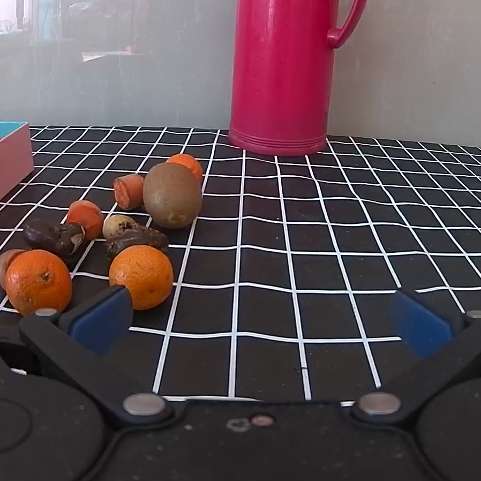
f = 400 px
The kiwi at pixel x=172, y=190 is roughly 4.6 centimeters across.
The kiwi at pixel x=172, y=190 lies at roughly 30.3 centimeters from the camera.
